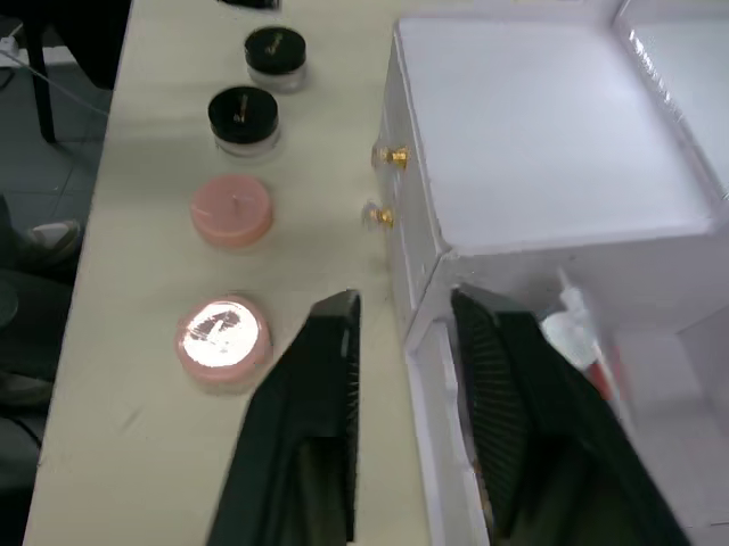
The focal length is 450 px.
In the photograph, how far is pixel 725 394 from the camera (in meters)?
0.25

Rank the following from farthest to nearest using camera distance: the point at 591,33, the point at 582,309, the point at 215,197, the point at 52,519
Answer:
the point at 215,197
the point at 591,33
the point at 52,519
the point at 582,309

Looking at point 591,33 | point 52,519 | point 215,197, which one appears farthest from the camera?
point 215,197

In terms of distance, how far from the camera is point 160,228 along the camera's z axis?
310mm

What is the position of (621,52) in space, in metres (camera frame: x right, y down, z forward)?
(0.148, -0.125, 0.254)

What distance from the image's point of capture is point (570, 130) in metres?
0.22

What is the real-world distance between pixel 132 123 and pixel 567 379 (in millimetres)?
385

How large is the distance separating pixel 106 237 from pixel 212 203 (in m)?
0.07

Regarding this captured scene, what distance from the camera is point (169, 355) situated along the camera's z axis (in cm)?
26.9

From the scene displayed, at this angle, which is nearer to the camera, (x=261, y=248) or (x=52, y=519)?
(x=52, y=519)

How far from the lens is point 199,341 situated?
0.873 feet

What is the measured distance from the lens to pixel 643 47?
236 millimetres

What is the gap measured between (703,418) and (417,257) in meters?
0.20

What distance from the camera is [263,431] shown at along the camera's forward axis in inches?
2.44

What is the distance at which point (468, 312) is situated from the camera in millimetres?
91

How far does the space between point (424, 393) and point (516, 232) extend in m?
0.11

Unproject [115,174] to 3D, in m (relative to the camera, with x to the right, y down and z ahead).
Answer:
(-0.185, -0.070, 0.329)

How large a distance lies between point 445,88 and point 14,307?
0.41 m

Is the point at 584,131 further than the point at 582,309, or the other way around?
the point at 584,131

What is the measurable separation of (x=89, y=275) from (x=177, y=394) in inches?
4.04

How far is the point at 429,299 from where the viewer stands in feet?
0.70

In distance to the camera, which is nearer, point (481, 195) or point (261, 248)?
point (481, 195)

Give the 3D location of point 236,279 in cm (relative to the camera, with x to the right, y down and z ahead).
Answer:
(-8.5, 0.7, 29.7)
